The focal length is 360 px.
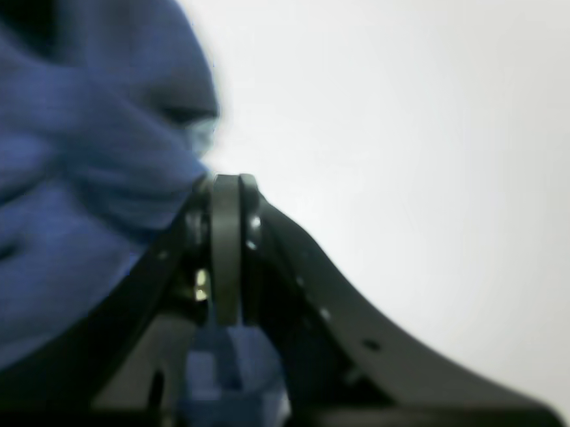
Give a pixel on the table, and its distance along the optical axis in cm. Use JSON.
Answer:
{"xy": [456, 146], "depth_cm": 24.3}

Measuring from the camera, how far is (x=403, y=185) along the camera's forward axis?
22.5cm

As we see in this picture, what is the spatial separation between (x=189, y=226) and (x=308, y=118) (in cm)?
14.9

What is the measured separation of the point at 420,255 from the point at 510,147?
4.22 inches

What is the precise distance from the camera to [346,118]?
0.743 feet

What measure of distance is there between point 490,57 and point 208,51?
0.20 m

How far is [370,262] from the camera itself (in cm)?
20.6

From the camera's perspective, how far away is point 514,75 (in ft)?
0.89

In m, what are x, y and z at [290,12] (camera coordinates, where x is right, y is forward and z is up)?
(0.003, 0.235, 0.131)

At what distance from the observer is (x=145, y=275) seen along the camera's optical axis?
0.239 ft

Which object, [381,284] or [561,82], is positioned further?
[561,82]

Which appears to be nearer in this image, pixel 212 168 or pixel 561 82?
pixel 212 168

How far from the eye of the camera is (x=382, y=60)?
0.24 metres

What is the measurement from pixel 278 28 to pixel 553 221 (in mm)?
218

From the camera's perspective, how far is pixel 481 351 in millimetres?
211

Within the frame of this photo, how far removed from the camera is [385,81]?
241 mm

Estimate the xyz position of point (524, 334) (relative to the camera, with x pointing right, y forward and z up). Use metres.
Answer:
(0.140, 0.221, -0.072)

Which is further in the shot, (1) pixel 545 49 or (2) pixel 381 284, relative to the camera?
(1) pixel 545 49
